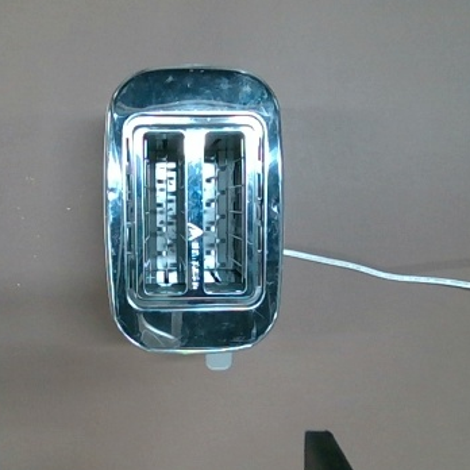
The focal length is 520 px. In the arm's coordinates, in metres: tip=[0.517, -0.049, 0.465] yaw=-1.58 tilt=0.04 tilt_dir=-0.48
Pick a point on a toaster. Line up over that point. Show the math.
Toaster: pixel (193, 210)
Spot straight below the gripper: (163, 294)
Error right in the picture ≈ 0.027 m
Error up in the picture ≈ 0.073 m
Picture right, in the arm's axes = (cos(yaw), sin(yaw)) = (cos(-1.58), sin(-1.58)) = (-0.009, -1.000)
Picture up, in the arm's axes = (-sin(yaw), cos(yaw)) = (1.000, -0.009)
Move = error right · picture right + error up · picture up = 0.027 · (-0.009, -1.000) + 0.073 · (1.000, -0.009) = (0.073, -0.028) m
Goal = tip + move = (0.517, -0.049) + (0.073, -0.028) = (0.590, -0.077) m
Length of the move = √(0.073² + (-0.028)²) = 0.078 m
Lined up to begin with (within 0.02 m)? 0.078 ≥ 0.02, so no
